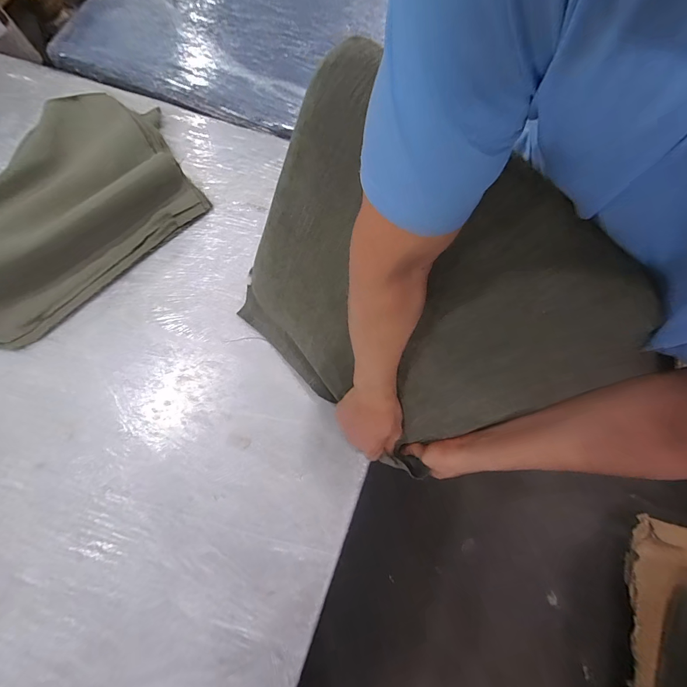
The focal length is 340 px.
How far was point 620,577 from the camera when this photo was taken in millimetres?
1044

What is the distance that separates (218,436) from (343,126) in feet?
1.620

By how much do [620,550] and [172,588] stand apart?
4.416 ft

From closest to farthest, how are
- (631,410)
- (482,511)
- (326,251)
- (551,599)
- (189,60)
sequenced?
(631,410) → (326,251) → (189,60) → (551,599) → (482,511)

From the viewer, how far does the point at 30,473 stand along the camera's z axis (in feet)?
1.820

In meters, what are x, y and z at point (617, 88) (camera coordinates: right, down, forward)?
(0.128, -0.119, 0.159)

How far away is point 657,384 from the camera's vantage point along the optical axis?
34.2 cm

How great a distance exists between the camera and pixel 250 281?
24.31 inches

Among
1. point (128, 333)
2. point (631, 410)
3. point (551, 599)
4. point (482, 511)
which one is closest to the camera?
point (631, 410)

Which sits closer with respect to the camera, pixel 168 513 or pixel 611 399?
pixel 611 399

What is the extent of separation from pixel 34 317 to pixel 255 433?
450 mm

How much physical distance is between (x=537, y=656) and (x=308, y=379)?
118.6 centimetres

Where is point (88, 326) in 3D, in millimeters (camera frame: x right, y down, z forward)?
(-468, -32, 627)

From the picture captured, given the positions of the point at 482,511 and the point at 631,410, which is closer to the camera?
the point at 631,410

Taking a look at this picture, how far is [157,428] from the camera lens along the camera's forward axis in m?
0.581

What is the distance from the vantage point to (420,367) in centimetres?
46.8

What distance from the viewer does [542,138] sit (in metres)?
0.215

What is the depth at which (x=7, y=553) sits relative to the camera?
0.519 meters

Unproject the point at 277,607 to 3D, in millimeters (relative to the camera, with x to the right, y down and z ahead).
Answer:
(-97, 392, 509)

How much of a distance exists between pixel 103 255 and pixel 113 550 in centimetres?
50.7

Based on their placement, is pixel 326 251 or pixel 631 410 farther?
pixel 326 251

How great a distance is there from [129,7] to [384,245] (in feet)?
3.463

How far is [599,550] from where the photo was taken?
3.661ft
